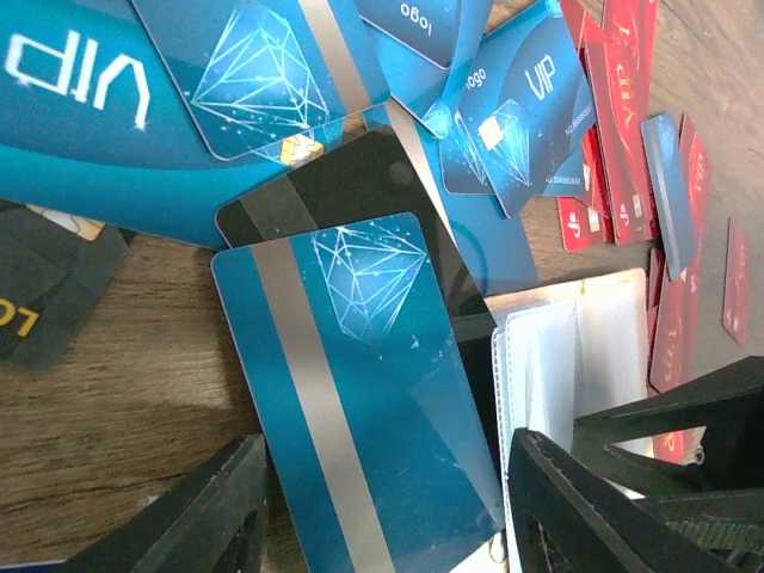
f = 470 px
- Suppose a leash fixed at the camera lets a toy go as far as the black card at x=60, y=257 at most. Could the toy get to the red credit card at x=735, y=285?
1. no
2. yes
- 1
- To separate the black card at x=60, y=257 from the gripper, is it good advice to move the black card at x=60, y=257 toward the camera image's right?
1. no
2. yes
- 1
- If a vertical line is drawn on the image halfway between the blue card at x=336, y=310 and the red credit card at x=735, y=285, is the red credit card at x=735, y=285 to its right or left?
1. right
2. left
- 1
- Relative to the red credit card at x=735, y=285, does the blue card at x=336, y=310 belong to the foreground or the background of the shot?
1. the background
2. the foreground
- 2
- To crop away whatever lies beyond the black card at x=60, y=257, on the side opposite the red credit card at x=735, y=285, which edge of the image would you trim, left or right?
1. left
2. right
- 1
